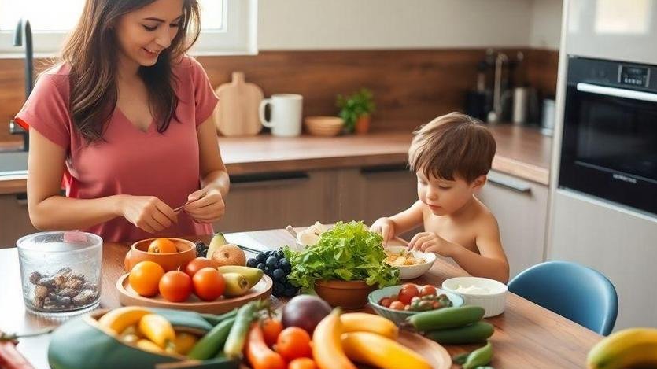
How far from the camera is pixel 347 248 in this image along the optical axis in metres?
1.79

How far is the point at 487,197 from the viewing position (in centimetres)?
363

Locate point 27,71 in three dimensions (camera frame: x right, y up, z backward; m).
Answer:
(-1.02, 0.38, -3.17)

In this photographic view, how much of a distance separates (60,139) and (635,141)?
6.16ft

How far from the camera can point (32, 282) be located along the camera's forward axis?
1733mm

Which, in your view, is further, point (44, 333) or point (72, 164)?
point (72, 164)

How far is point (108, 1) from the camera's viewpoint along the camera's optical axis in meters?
2.12

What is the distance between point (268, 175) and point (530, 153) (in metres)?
1.01

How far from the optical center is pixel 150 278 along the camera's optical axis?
5.59 ft

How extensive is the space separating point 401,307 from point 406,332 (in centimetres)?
10

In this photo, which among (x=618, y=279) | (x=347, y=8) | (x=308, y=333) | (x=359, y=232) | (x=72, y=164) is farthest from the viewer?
(x=347, y=8)

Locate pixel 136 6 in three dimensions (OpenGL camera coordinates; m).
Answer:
(-0.43, 0.40, -2.11)

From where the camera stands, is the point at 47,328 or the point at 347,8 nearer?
the point at 47,328

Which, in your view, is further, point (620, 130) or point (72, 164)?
point (620, 130)

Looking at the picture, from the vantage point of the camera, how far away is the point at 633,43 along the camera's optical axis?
3017mm

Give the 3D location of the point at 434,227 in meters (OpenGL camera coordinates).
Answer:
(0.27, -0.11, -2.43)

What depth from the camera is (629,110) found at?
3.11 metres

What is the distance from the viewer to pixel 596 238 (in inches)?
126

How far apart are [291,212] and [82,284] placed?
5.55 feet

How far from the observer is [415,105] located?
422cm

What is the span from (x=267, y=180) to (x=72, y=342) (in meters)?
1.97

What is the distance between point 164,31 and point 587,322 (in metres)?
1.16

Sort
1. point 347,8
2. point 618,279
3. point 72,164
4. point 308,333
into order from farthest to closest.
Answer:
point 347,8 > point 618,279 > point 72,164 > point 308,333
